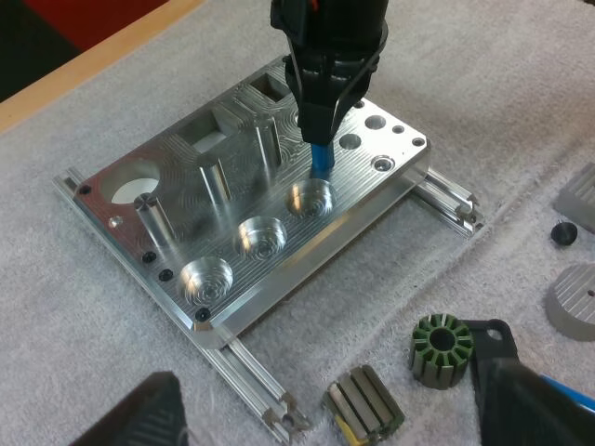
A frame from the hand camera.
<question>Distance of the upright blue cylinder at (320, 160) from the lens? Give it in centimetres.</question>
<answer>Estimated at 43.1 centimetres.</answer>
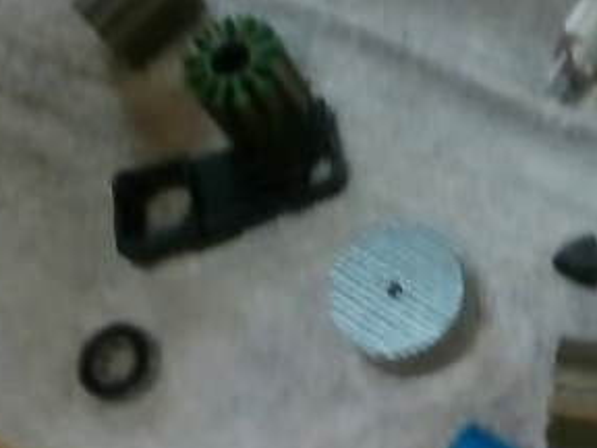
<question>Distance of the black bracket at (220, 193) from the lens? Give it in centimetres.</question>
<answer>Estimated at 49.2 centimetres.</answer>
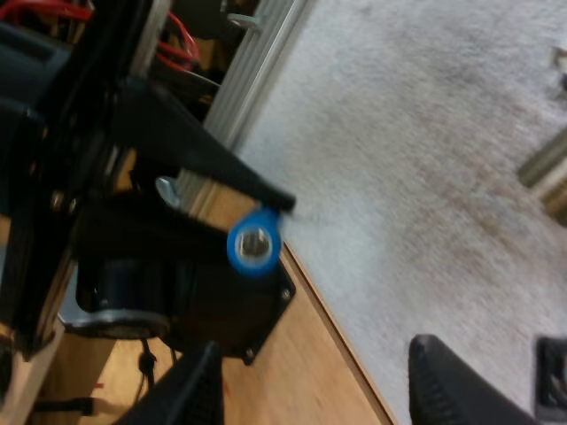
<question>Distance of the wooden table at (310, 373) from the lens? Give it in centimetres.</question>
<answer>Estimated at 41.2 centimetres.</answer>
